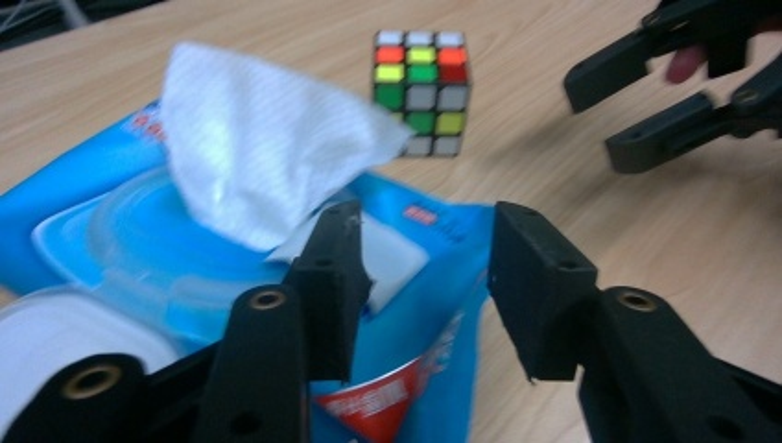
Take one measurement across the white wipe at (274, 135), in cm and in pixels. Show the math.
True size ≈ 9.2 cm
Edges: (232, 241), (299, 73)
Size in pixels = √((299 - 232)² + (241 - 73)²) = 181 px
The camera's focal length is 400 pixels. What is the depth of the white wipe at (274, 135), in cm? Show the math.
Distance from the camera = focal length × true size / size in pixels = 400 × 9.2 / 181 = 20.3 cm
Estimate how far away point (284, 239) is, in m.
0.205
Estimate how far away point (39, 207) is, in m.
0.210
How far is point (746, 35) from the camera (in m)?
0.193
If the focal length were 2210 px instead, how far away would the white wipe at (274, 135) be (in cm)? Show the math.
Distance from the camera = focal length × true size / size in pixels = 2210 × 9.2 / 181 = 112.3 cm
